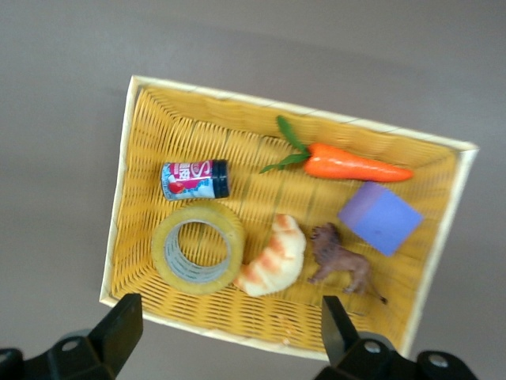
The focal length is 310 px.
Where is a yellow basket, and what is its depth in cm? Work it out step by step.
Position in the image: (176, 122)
Endpoints: (115, 193), (437, 260)
Size in the image = sqrt((437 - 115)**2 + (260 - 193)**2) = 329 px
Real size ~ 38.5 cm
Distance = focal length * real size / size in the image = 310 * 38.5 / 329 = 36.3 cm
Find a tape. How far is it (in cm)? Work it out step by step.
Position in the image: (192, 279)
Endpoints: (181, 208), (218, 289)
Size in the image = sqrt((218 - 181)**2 + (289 - 208)**2) = 89 px
Real size ~ 11.0 cm
Distance = focal length * real size / size in the image = 310 * 11.0 / 89 = 38.3 cm
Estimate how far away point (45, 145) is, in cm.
41.0
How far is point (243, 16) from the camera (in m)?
0.381
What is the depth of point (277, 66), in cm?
38.8
